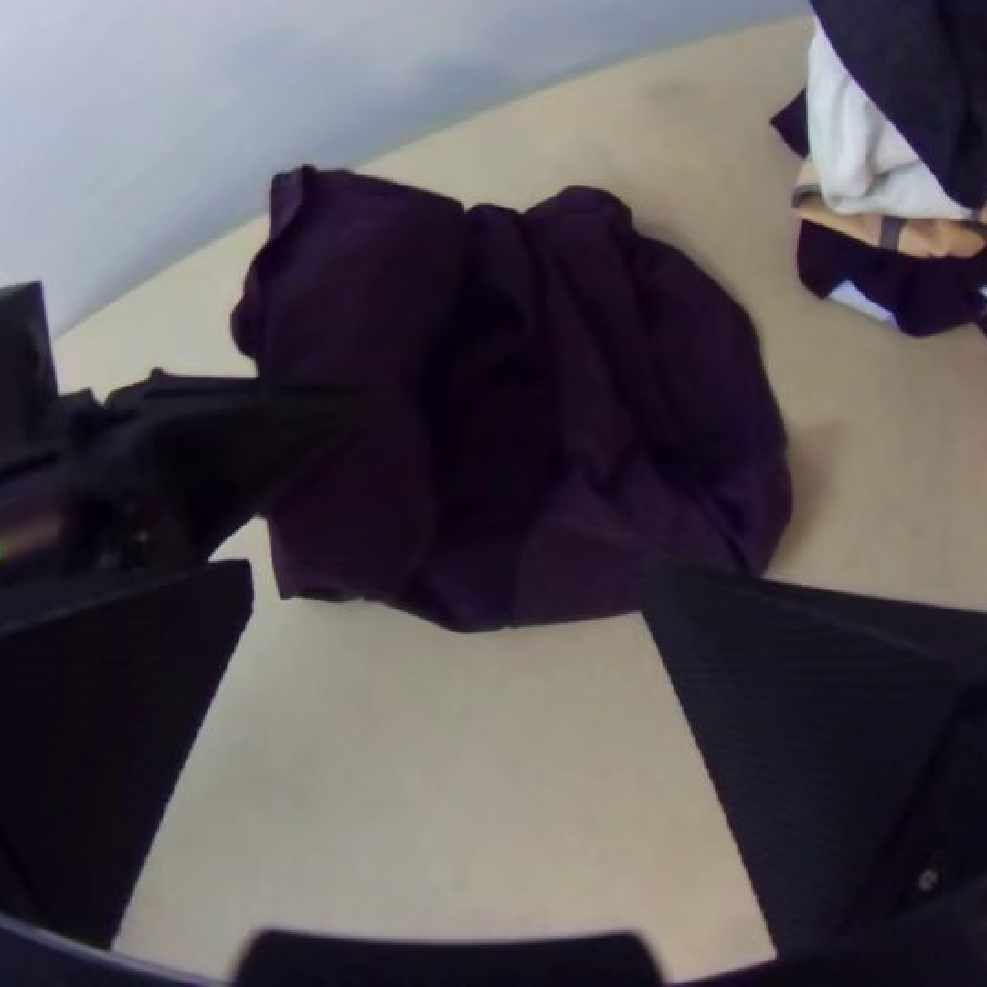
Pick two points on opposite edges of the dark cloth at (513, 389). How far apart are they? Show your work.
Real span ≈ 20.9 cm
Edges: (496, 625), (526, 213)
Span in pixels = √((526 - 496)² + (625 - 213)²) = 413 px
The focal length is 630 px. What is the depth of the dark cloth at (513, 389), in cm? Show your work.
Depth = focal length × real span / span in pixels = 630 × 20.9 / 413 = 31.9 cm
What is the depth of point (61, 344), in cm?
70.8
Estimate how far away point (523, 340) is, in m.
0.290
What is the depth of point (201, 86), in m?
0.425
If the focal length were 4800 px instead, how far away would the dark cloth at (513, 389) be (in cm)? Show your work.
Depth = focal length × real span / span in pixels = 4800 × 20.9 / 413 = 242.9 cm
